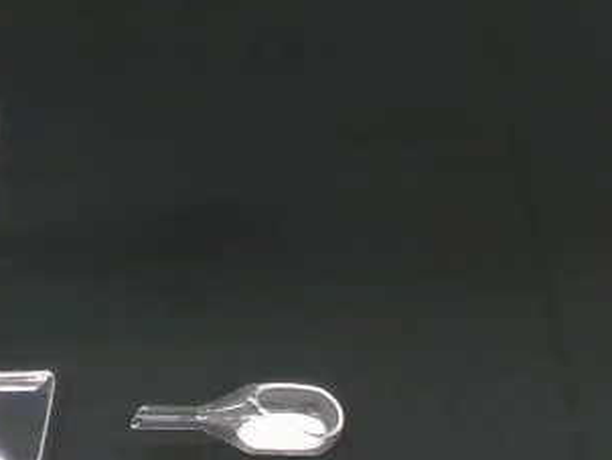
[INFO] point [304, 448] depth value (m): 0.618
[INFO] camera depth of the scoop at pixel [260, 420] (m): 0.629
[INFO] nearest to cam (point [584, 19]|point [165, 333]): point [165, 333]
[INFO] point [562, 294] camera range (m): 0.704
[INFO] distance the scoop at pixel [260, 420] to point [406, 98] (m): 0.305
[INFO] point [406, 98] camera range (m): 0.850
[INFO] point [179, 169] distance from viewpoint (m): 0.791
